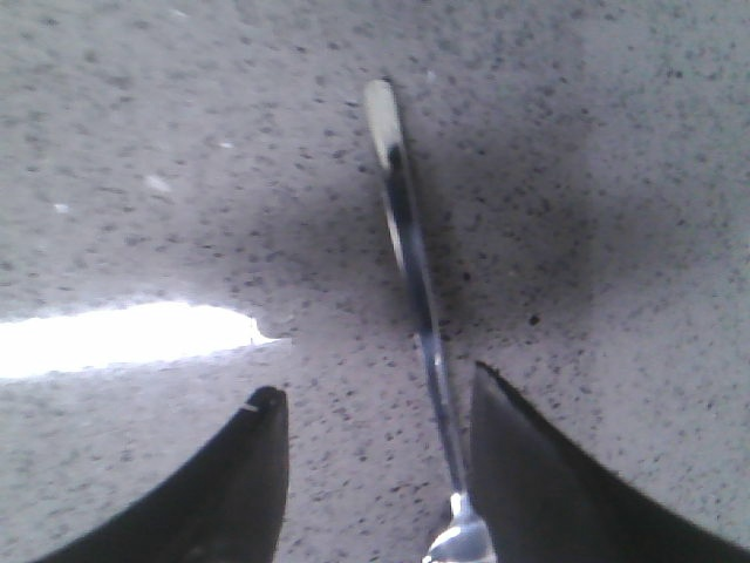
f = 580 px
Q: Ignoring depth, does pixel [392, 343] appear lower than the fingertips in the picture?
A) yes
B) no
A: B
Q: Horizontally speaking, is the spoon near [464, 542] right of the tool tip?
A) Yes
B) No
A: A
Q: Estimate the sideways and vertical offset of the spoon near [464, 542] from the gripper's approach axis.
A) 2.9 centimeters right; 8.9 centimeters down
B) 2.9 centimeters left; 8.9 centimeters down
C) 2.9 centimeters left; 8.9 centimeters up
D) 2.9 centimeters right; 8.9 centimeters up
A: A
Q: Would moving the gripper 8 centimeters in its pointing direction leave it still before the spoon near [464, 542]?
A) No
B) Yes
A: A
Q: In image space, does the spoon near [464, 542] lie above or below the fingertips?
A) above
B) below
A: B
